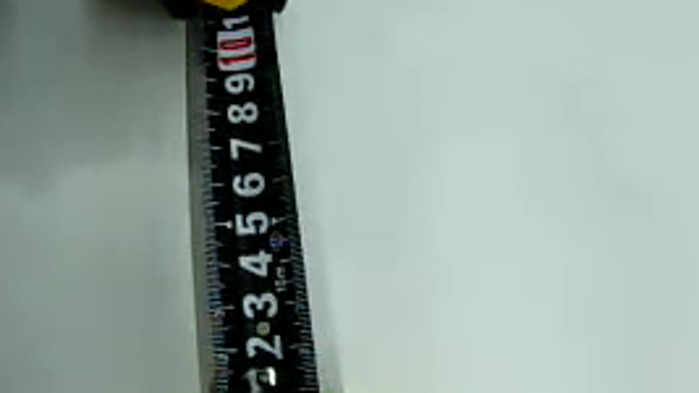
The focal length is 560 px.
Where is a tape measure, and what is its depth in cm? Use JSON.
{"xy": [255, 299], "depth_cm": 12.1}
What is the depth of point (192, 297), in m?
0.134
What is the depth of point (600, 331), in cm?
12.6
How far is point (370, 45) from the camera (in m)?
0.160
